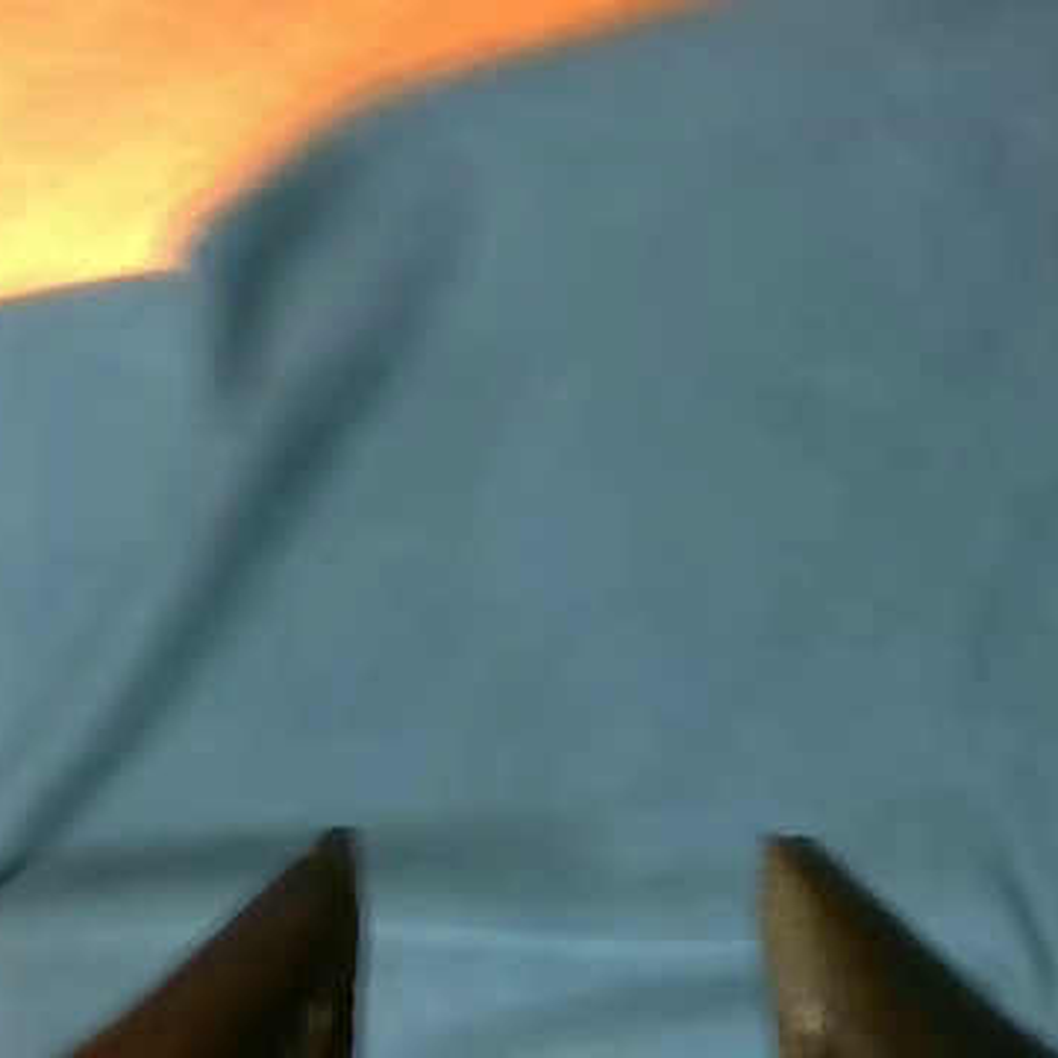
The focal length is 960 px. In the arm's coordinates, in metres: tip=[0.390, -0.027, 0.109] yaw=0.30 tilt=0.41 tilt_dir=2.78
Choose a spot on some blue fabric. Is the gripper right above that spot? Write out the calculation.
Blue fabric: at (639, 504)
Spot straight below the gripper: (765, 588)
Gap right in the picture ≈ -0.030 m
Gap up in the picture ≈ 0.017 m
Picture right, in the arm's axes = (cos(yaw), sin(yaw)) = (cos(0.30), sin(0.30)) = (0.955, 0.296)
Picture up, in the arm's axes = (-sin(yaw), cos(yaw)) = (-0.296, 0.955)
Move = gap right * picture right + gap up * picture up = -0.030 * (0.955, 0.296) + 0.017 * (-0.296, 0.955) = (-0.034, 0.007) m
Target = tip + move = (0.390, -0.027) + (-0.034, 0.007) = (0.356, -0.020) m
Distance to move = sqrt((-0.034)^2 + 0.007^2) = 0.035 m
Lined up (within 0.02 m)? 0.035 >= 0.02, so no
